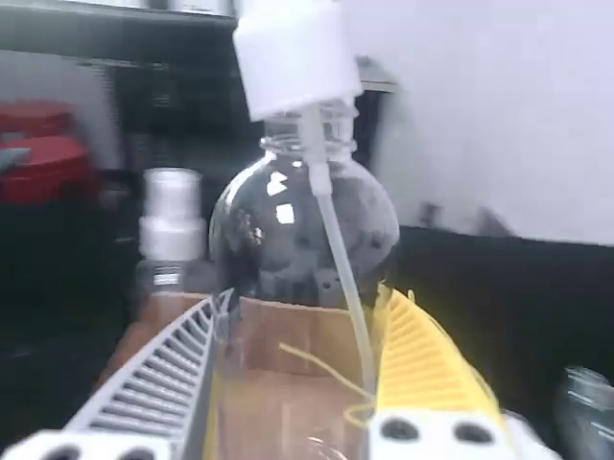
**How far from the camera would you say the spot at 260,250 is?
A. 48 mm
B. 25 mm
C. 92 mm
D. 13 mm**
C

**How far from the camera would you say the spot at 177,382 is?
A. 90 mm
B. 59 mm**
A

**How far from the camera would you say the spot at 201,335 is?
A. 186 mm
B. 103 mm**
B

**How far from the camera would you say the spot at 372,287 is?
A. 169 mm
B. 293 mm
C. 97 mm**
C

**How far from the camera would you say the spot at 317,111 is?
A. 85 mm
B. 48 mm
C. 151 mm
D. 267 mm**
A

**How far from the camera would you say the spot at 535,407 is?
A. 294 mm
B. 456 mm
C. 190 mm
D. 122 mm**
A

